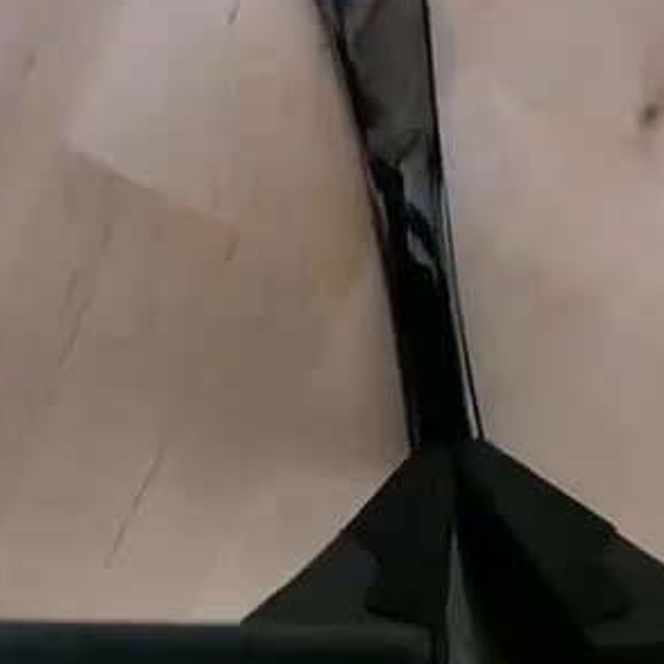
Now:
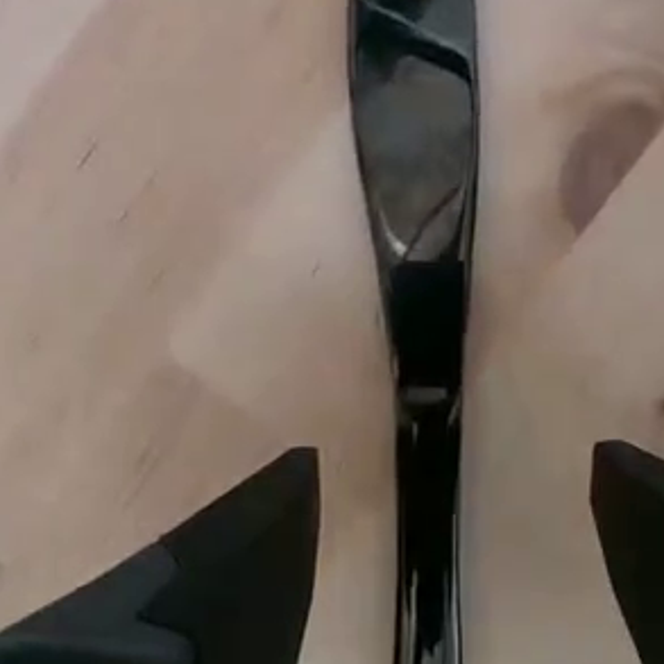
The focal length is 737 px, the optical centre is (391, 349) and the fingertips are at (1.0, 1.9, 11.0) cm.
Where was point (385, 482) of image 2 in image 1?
[364, 248]
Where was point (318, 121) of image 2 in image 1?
out of view
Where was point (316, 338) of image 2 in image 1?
[251, 97]
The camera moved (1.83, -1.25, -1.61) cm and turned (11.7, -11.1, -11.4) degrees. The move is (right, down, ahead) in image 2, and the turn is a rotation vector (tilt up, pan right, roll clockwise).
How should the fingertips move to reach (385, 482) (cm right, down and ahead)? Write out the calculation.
Match in image 1: (364, 248)
Lens distortion: small
Without the rotation = (364, 248) rotated by (-11.7, 11.1, 11.4) degrees = (513, 409)
Parallax in x = 513 - 385 = 128 px
Pixels from centre = 513 - 391 = 122 px
Depth = (focal length × move right - pixels from centre × move ahead) / parallax = (737 × 1.83 - 122 × (-1.61)) / 128 = (1348.71 - (-196.42)) / 128 = 1545.13 / 128 = 12.1 cm
Right of the camera = (x - centre x) × depth / focal length = (385 - 391) × 12.1 / 737 = -0.1 cm
Down from the camera = (y - centre y) × depth / focal length = (482 - 349) × 12.1 / 737 = 2.2 cm
From the fingertips = (right, down, depth) - fingertips = (-0.1, 2.2, 12.1) - (1.0, 1.9, 11.0) = (-1.1, 0.3, 1.1) cm
Between the fingers? maybe
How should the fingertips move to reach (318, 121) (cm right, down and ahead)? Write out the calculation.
Match in image 1: out of view, so can't triangulate
Estimated depth ≈ 12.1 cm
Right of the camera = (x - centre x) × depth / focal length = (318 - 391) × 12.1 / 737 = -1.2 cm
Down from the camera = (y - centre y) × depth / focal length = (121 - 349) × 12.1 / 737 = -3.7 cm
From the fingertips = (right, down, depth) - fingertips = (-1.2, -3.7, 12.1) - (1.0, 1.9, 11.0) = (-2.2, -5.6, 1.1) cm
Between the fingers? no
